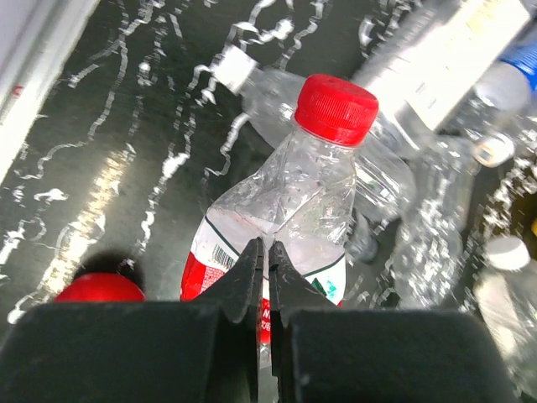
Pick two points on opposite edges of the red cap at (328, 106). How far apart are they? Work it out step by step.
True size ≈ 3.0 cm
Endpoints: (300, 93), (370, 126)
Apparent size = √((370 - 300)² + (126 - 93)²) = 77 px
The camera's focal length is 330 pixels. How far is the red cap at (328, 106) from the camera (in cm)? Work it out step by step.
Distance = focal length · true size / apparent size = 330 · 3.0 / 77 = 12.9 cm
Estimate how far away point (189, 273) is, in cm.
17.7
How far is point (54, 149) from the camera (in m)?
0.266
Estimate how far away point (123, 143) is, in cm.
28.1
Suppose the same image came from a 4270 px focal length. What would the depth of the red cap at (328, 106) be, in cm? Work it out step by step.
Distance = focal length · true size / apparent size = 4270 · 3.0 / 77 = 166.4 cm
